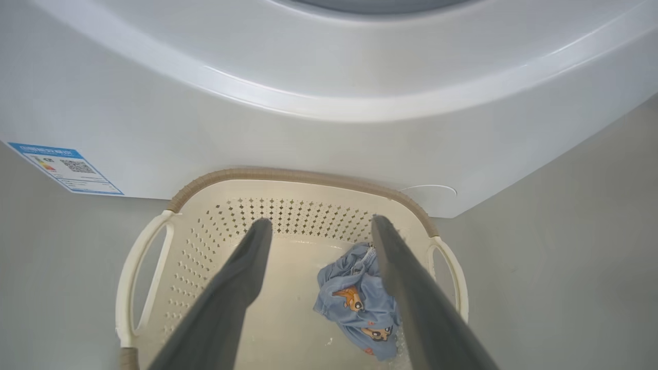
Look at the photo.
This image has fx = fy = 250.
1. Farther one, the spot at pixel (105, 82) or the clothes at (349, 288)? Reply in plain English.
Given the spot at pixel (105, 82) and the clothes at (349, 288), the farther one from the lens is the clothes at (349, 288).
